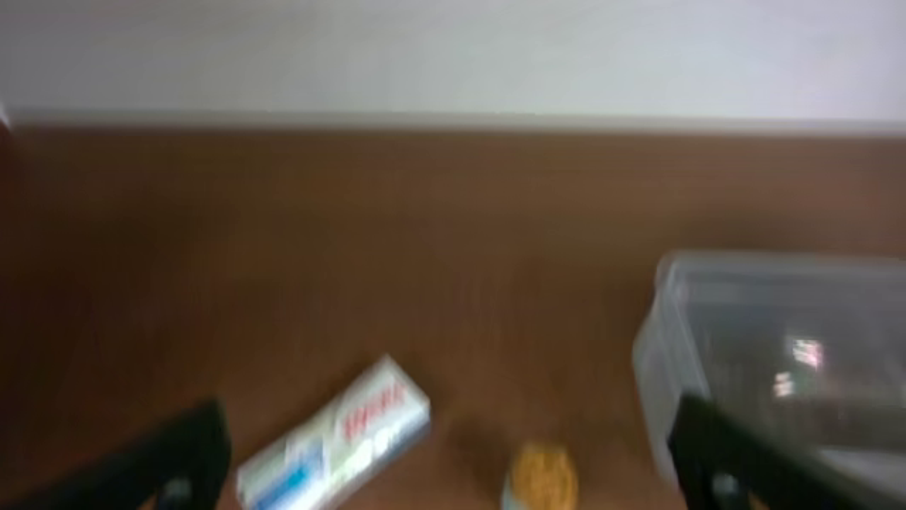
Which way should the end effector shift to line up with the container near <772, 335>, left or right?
right
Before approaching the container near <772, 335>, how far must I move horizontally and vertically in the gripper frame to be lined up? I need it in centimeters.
25.9 cm right; 14.9 cm down
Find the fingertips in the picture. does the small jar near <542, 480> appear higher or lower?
lower
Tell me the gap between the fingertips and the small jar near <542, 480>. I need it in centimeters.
20.1 cm
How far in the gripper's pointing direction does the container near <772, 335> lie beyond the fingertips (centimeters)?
23.6 cm
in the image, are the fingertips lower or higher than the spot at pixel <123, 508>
higher
